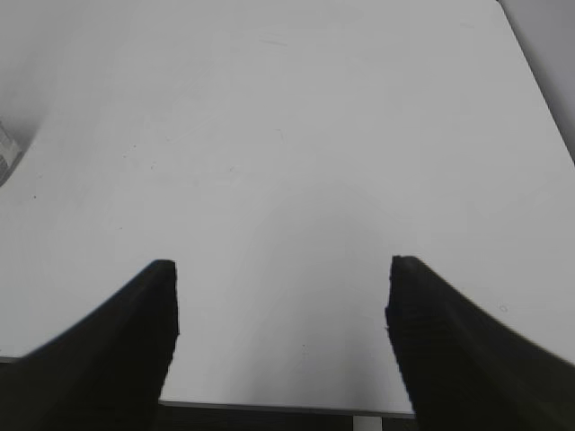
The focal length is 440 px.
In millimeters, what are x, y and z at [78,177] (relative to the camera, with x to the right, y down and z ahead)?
(-210, -22, 441)

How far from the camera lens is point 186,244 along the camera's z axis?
0.399 m

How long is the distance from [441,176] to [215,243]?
0.795ft

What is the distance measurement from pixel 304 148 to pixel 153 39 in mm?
270

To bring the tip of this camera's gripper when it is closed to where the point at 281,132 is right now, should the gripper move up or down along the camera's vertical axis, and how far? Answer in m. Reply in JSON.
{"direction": "up", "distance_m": 0.100}

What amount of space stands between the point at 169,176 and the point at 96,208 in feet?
0.243

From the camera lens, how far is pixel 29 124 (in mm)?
482

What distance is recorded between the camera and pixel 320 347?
13.72 inches

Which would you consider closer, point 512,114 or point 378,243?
point 378,243

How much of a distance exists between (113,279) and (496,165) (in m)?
0.395

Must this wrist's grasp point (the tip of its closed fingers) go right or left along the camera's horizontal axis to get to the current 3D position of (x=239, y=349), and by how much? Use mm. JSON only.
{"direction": "left", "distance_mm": 38}

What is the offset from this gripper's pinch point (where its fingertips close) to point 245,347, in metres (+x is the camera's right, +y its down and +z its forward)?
(-0.033, 0.091, 0.226)

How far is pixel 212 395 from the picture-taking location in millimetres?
325

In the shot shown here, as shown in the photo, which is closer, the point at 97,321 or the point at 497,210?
the point at 97,321

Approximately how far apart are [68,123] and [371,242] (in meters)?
0.349

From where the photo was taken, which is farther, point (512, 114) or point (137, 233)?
point (512, 114)

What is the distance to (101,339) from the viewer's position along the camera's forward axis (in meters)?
0.080

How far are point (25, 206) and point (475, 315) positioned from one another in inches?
17.14

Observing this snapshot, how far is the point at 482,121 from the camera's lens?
1.682 feet

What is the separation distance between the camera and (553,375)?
0.068m

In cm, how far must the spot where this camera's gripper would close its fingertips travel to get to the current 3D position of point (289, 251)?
27.9

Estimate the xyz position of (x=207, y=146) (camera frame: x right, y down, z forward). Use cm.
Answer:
(-8.9, -5.6, 47.3)

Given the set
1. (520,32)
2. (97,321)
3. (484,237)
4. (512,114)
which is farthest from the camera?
(520,32)

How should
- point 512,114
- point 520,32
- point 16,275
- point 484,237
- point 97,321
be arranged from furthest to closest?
1. point 520,32
2. point 512,114
3. point 484,237
4. point 16,275
5. point 97,321

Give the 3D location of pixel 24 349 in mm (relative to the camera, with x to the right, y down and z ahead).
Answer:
(-202, 115, 339)

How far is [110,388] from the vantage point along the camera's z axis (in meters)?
0.078

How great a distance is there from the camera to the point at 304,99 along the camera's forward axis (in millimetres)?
525
